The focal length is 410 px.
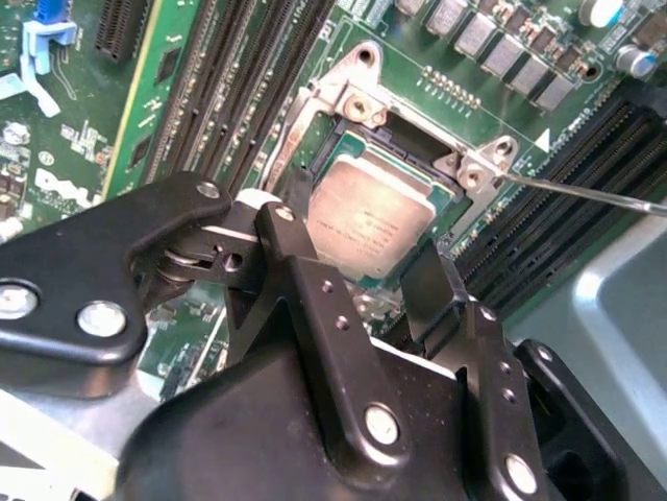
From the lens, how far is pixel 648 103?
0.114 m

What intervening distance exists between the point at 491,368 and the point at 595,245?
10.3 centimetres

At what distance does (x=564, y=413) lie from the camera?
100 mm

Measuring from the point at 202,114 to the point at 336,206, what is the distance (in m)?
0.054

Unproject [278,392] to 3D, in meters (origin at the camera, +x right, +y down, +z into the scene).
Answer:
(-0.008, 0.023, 0.064)

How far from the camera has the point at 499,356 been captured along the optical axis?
97mm

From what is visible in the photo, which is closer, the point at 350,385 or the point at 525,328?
the point at 350,385

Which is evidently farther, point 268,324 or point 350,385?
point 268,324

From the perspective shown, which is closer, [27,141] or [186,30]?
[186,30]

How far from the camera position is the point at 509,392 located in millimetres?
86

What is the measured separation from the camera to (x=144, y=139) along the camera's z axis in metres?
0.127

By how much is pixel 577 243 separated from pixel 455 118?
72 mm

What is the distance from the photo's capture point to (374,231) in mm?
152

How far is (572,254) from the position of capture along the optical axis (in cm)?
16.2

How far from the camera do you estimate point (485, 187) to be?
0.145 metres

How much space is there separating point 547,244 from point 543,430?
0.080m

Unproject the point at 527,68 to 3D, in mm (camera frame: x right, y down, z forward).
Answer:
(57, -53, 120)

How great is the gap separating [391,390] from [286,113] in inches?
3.90

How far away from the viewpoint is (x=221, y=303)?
187mm

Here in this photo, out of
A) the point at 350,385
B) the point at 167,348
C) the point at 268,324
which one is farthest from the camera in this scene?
the point at 167,348

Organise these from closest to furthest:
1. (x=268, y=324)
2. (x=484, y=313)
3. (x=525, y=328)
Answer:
1. (x=268, y=324)
2. (x=484, y=313)
3. (x=525, y=328)

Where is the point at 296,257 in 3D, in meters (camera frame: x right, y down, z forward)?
(-0.008, 0.002, 0.087)

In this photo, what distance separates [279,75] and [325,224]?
0.172ft
